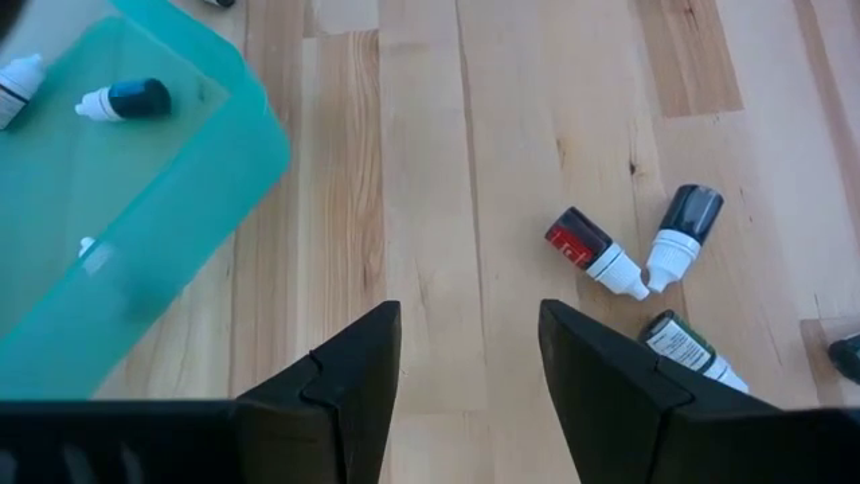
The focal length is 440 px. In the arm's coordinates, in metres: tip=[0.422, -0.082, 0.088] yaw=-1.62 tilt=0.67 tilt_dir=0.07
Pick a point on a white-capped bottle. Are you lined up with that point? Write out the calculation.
White-capped bottle: pixel (22, 74)
Spot straight below the gripper: (475, 351)
Offset right in the image ≈ -0.247 m
Offset up in the image ≈ 0.149 m
Image right, in the arm's axes = (cos(yaw), sin(yaw)) = (cos(-1.62), sin(-1.62)) = (-0.049, -0.999)
Image up, in the arm's axes = (-sin(yaw), cos(yaw)) = (0.999, -0.049)
Move = offset right × image right + offset up × image up = -0.247 × (-0.049, -0.999) + 0.149 × (0.999, -0.049) = (0.161, 0.239) m
New position = tip + move = (0.422, -0.082) + (0.161, 0.239) = (0.583, 0.157) m
Length of the move = √(0.161² + 0.239²) = 0.288 m
Lined up (within 0.02 m)? 0.288 ≥ 0.02, so no
